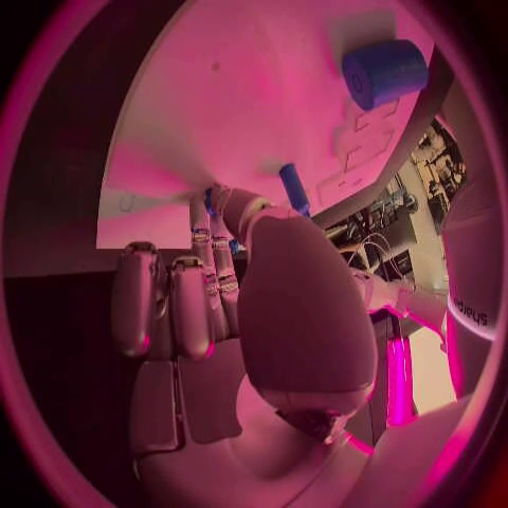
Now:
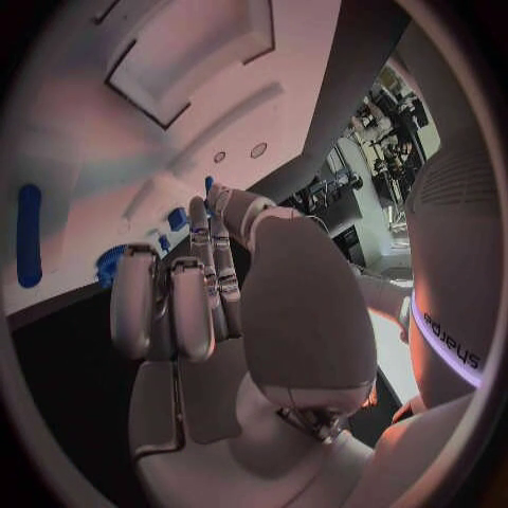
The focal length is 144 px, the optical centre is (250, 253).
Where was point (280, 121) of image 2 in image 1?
[371, 166]
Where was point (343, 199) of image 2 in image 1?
[399, 221]
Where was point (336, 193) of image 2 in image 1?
[392, 214]
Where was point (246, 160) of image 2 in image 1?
[348, 186]
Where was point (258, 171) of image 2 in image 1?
[348, 193]
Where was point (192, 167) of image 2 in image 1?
[327, 186]
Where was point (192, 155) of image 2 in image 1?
[332, 180]
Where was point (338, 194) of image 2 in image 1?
[394, 215]
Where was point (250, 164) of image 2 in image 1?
[348, 188]
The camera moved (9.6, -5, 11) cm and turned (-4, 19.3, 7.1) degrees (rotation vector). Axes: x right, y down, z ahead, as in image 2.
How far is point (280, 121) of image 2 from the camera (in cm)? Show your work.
In image 1: (371, 166)
Lens distortion: too large to triangulate
Depth by eye ~ 12.6 cm
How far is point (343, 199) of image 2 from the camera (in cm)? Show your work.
In image 1: (399, 221)
Lens distortion: too large to triangulate
Depth by eye ~ 124.0 cm
